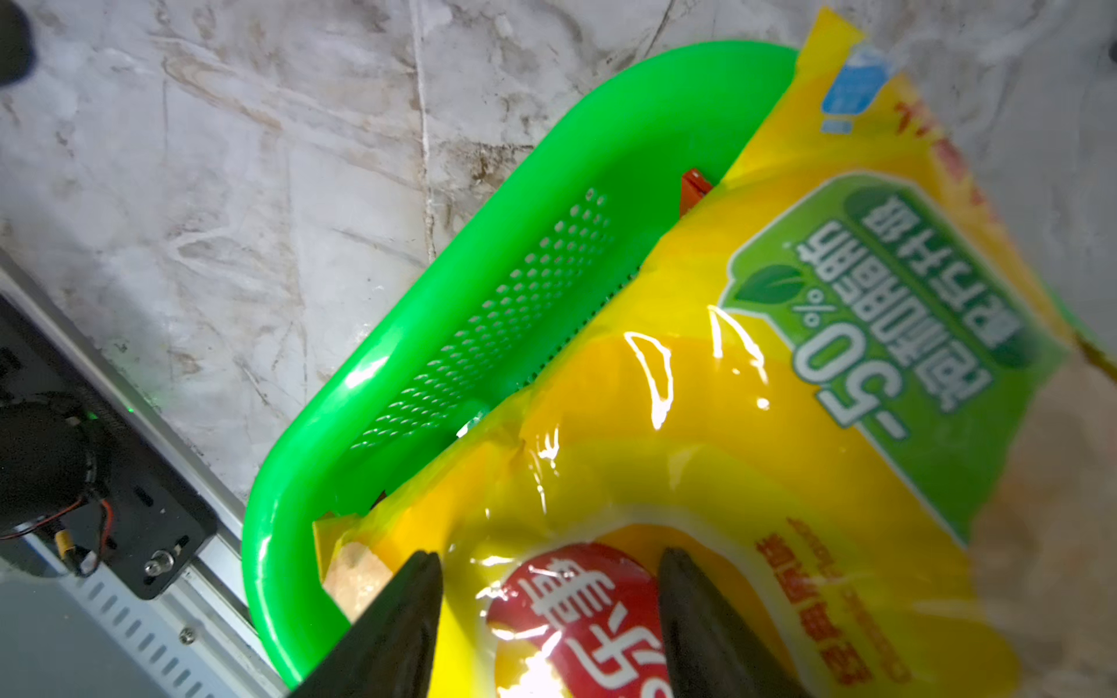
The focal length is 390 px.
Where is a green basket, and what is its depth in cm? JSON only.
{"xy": [556, 243], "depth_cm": 13.9}
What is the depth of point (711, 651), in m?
0.066
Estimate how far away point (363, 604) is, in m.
0.101
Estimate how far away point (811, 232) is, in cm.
8.1
